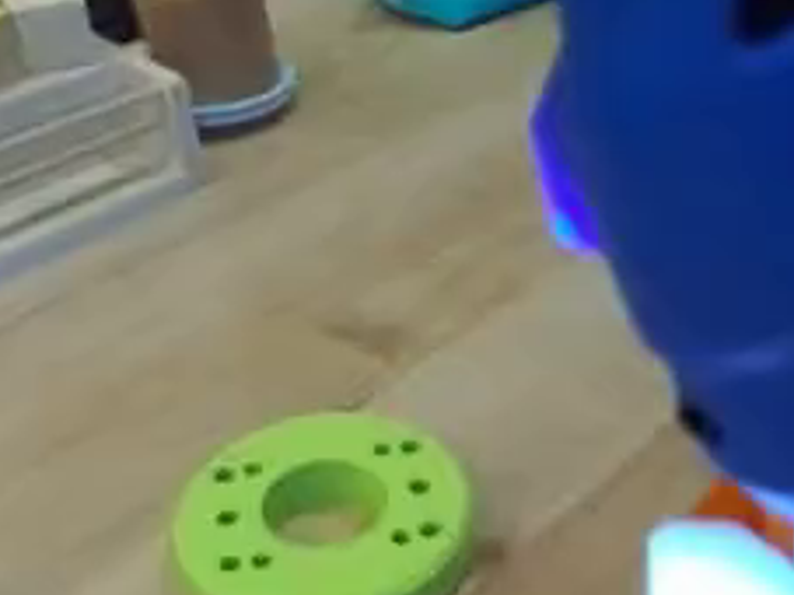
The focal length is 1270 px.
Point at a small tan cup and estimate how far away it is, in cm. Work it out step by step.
Position in the image: (204, 26)
Endpoints: (144, 38), (264, 14)
Size in the image = sqrt((264 - 144)^2 + (38 - 14)^2) = 122 px
Real size: about 5.5 cm
Depth = focal length * real size / size in the image = 1270 * 5.5 / 122 = 57.3 cm
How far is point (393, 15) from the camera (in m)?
0.720
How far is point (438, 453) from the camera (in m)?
0.402
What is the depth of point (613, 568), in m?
0.392
